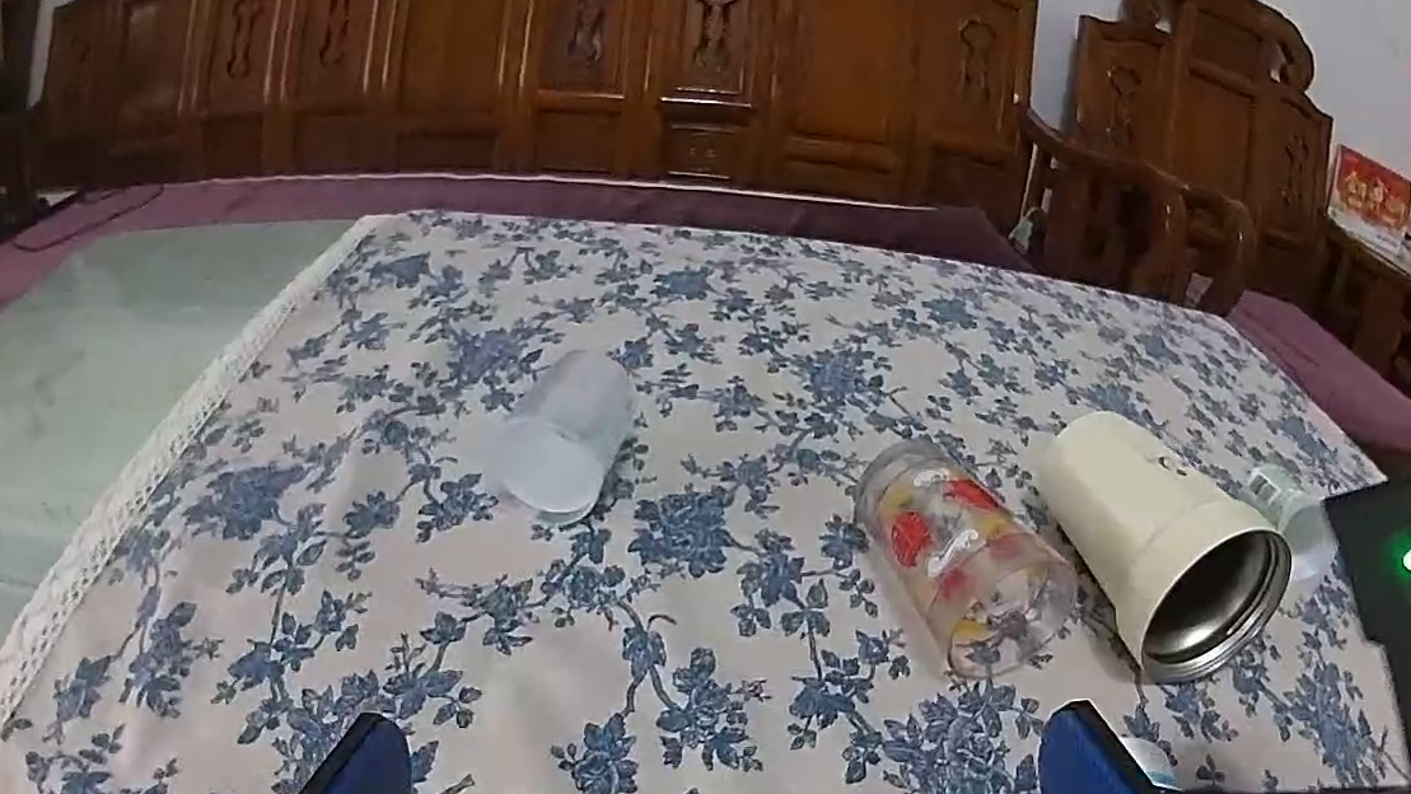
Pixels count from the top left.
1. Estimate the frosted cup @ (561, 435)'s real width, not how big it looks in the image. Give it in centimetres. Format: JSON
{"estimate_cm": 5.4}
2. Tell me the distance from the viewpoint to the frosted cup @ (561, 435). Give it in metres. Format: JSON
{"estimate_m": 0.353}
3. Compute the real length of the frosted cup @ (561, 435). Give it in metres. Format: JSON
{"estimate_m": 0.088}
